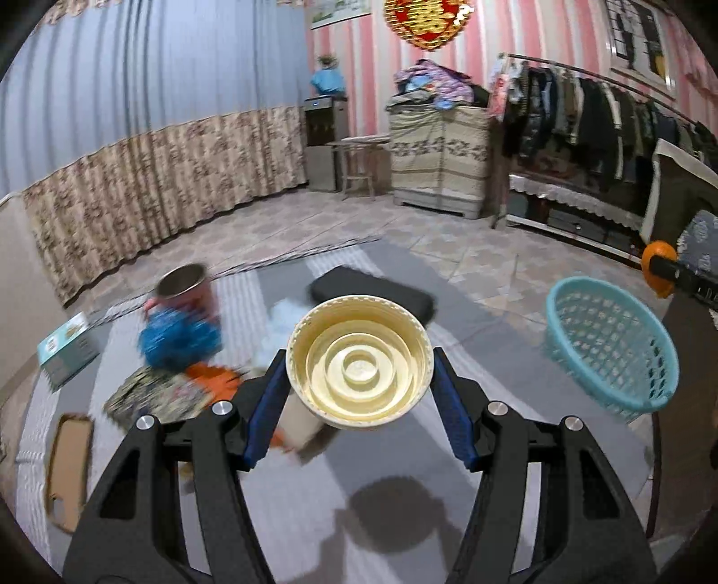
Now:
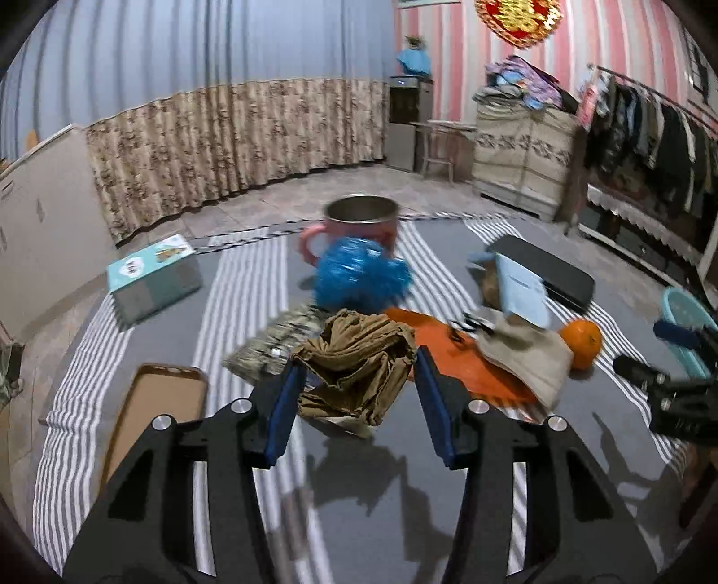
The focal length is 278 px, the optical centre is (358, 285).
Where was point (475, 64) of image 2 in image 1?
[388, 74]
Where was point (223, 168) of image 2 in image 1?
[151, 217]
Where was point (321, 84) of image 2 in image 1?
[237, 118]
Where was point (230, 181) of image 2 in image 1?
[160, 228]
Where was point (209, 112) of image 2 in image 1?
[132, 162]
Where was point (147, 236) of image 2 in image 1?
[91, 293]
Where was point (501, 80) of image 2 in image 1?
[409, 86]
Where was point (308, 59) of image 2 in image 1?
[222, 95]
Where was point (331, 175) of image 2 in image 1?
[256, 208]
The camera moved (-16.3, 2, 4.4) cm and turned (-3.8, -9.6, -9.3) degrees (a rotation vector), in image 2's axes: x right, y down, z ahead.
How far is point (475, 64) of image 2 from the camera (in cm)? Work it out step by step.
In image 1: (388, 74)
Lens distortion: too large to triangulate
Depth: about 181.7 cm
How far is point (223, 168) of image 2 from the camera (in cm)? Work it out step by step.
In image 1: (151, 217)
Lens distortion: too large to triangulate
Depth: about 188.3 cm
